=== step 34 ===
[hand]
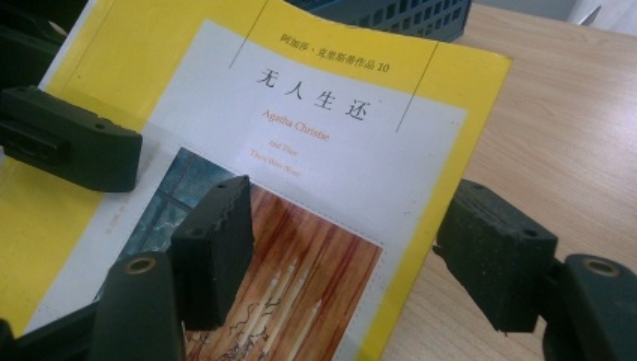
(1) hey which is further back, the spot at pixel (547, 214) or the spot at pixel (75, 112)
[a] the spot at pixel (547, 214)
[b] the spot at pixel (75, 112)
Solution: a
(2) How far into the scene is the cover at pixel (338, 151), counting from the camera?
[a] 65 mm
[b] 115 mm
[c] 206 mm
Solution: b
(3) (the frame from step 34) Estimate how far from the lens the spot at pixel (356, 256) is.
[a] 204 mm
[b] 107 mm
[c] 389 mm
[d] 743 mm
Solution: b
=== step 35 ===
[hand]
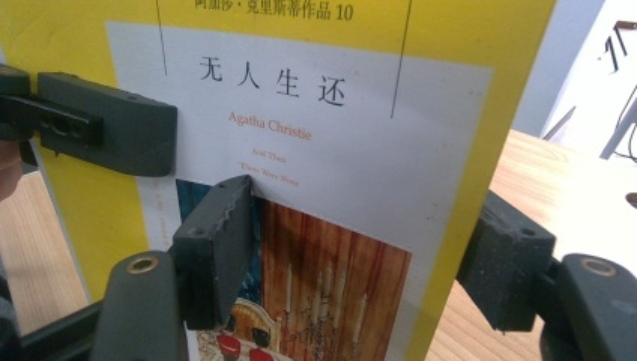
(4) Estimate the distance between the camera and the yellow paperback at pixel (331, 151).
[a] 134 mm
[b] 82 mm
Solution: b
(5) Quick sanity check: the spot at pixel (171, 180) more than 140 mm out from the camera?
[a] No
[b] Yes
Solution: a
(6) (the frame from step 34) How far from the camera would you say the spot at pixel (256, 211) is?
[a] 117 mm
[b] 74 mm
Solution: a
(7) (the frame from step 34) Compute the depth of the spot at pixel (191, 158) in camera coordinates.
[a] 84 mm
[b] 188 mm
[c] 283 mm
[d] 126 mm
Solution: d
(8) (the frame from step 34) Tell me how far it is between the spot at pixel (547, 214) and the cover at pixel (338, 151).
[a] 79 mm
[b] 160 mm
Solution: b
